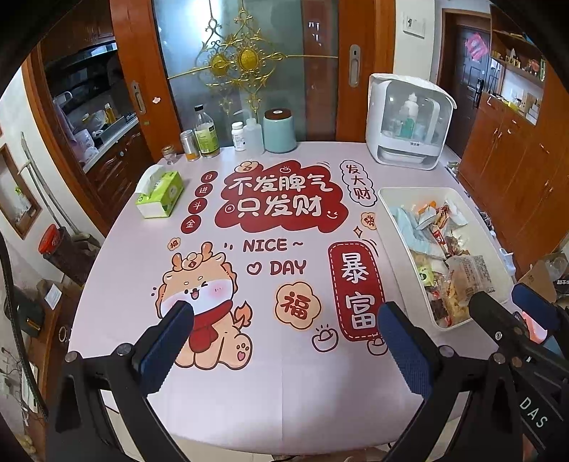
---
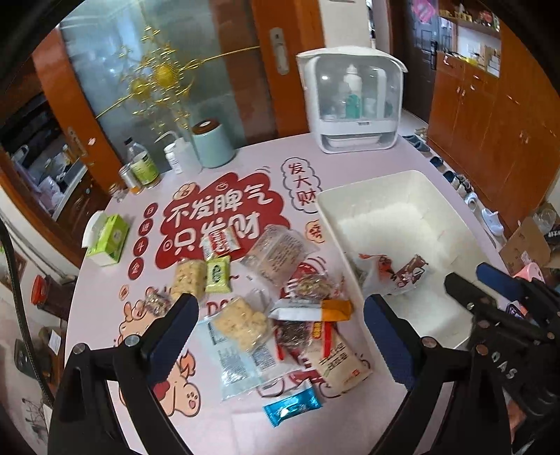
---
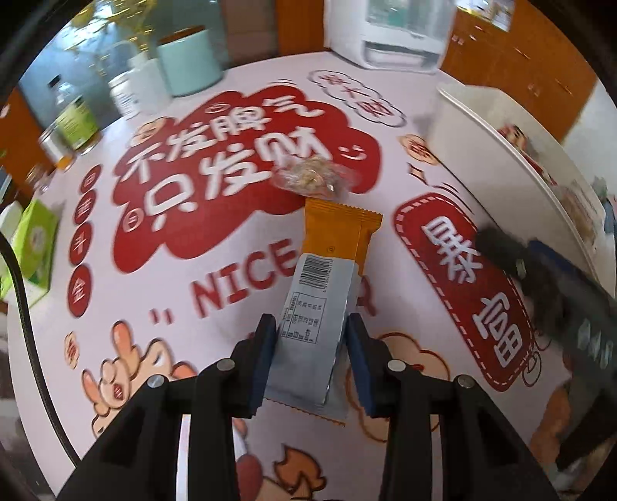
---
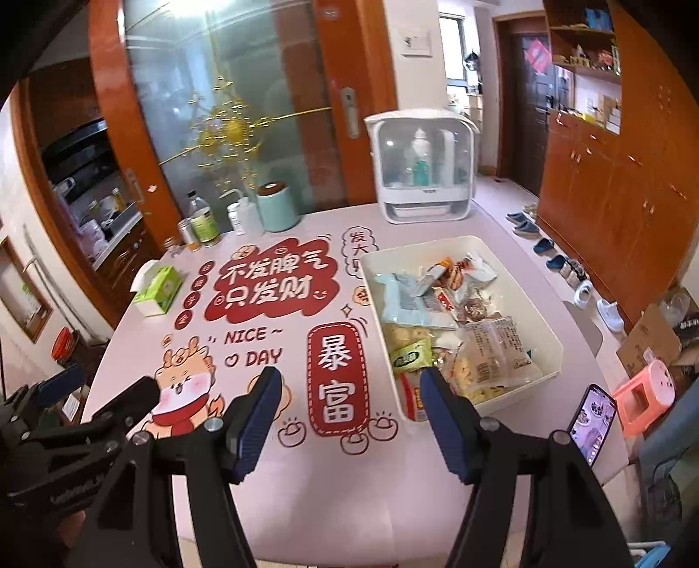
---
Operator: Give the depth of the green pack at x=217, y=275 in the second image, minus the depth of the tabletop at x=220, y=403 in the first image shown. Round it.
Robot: 12 centimeters
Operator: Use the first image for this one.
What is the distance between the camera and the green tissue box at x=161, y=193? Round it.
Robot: 51 centimeters
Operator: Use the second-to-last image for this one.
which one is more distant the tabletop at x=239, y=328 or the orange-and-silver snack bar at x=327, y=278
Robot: the tabletop
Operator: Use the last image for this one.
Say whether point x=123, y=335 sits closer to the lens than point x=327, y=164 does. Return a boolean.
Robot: true
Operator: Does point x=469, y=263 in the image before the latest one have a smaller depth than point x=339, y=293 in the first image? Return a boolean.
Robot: true
